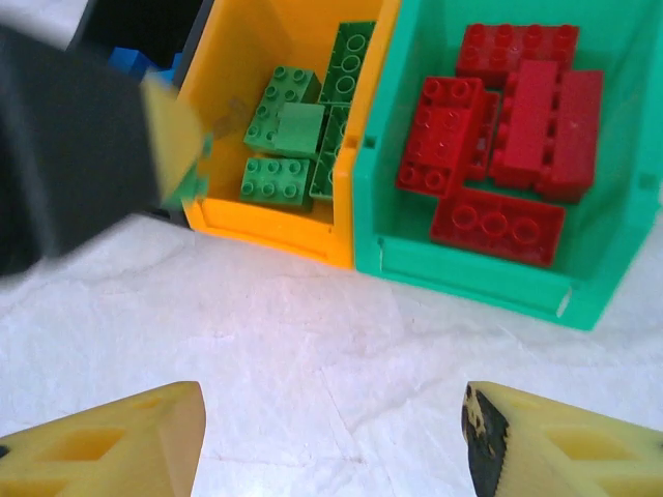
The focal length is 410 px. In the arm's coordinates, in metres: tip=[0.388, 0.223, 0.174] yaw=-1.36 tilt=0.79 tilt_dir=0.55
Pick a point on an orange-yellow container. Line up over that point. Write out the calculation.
Orange-yellow container: at (269, 233)
Where the gripper would land: (417, 378)
Gap right in the image ≈ -0.079 m
Gap up in the image ≈ 0.086 m
Image right, in the arm's axes = (cos(yaw), sin(yaw)) = (cos(-1.36), sin(-1.36)) = (0.209, -0.978)
Image up, in the arm's axes = (-sin(yaw), cos(yaw)) = (0.978, 0.209)
Move = gap right × image right + gap up × image up = -0.079 × (0.209, -0.978) + 0.086 × (0.978, 0.209) = (0.068, 0.095) m
Goal = tip + move = (0.388, 0.223) + (0.068, 0.095) = (0.456, 0.318) m
Length of the move = √(0.068² + 0.095²) = 0.117 m
Lined up to begin with (within 0.02 m)? 0.117 ≥ 0.02, so no
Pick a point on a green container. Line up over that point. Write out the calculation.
Green container: at (466, 271)
Where the gripper would land: (417, 378)
Gap right in the image ≈ 0.033 m
Gap up in the image ≈ 0.052 m
Image right, in the arm's axes = (cos(yaw), sin(yaw)) = (cos(-1.36), sin(-1.36)) = (0.209, -0.978)
Image up, in the arm's axes = (-sin(yaw), cos(yaw)) = (0.978, 0.209)
Move = gap right × image right + gap up × image up = 0.033 × (0.209, -0.978) + 0.052 × (0.978, 0.209) = (0.058, -0.021) m
Goal = tip + move = (0.388, 0.223) + (0.058, -0.021) = (0.446, 0.202) m
Length of the move = √(0.058² + (-0.021)²) = 0.062 m
Lined up to begin with (within 0.02 m)? 0.062 ≥ 0.02, so no
